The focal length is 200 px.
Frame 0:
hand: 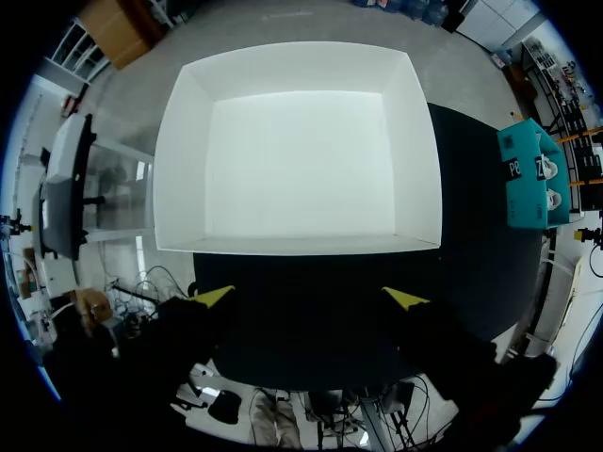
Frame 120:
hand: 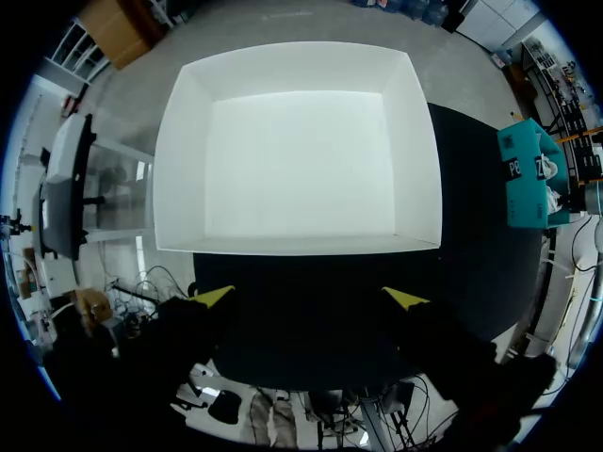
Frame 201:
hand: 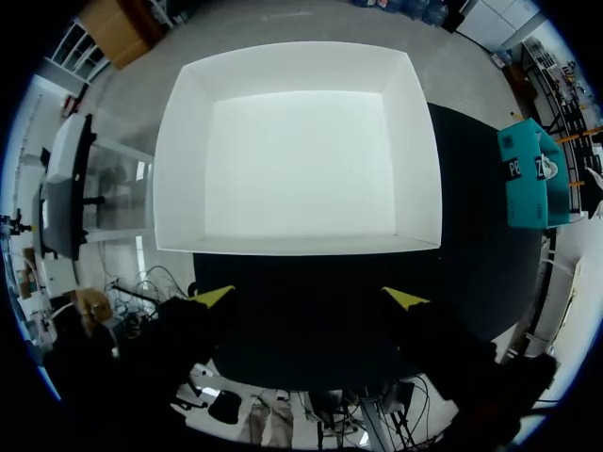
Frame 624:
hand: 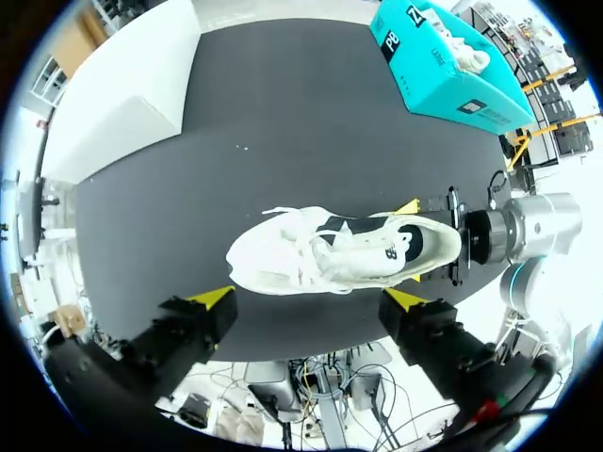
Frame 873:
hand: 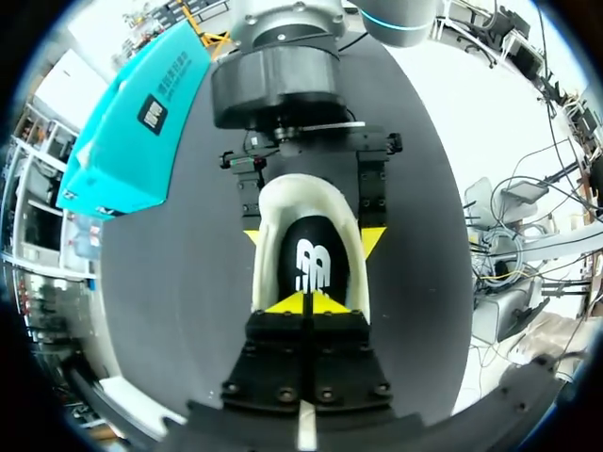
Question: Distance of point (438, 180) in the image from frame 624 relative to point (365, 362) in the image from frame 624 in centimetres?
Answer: 91.6 centimeters

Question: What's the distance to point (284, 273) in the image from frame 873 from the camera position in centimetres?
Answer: 16.2 centimeters

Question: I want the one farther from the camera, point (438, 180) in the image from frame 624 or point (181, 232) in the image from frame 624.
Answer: point (438, 180) in the image from frame 624

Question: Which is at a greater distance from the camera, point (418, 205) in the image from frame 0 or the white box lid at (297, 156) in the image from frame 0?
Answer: the white box lid at (297, 156) in the image from frame 0

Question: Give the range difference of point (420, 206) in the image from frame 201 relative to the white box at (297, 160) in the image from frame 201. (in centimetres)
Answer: -9.1 centimeters

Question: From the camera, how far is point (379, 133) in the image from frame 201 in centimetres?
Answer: 34.5 centimeters

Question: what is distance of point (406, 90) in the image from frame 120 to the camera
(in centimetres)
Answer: 24.3 centimeters

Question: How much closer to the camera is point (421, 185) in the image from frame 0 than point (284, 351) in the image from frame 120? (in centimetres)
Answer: 11.0 centimeters

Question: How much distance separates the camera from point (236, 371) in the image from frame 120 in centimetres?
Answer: 36.6 centimeters

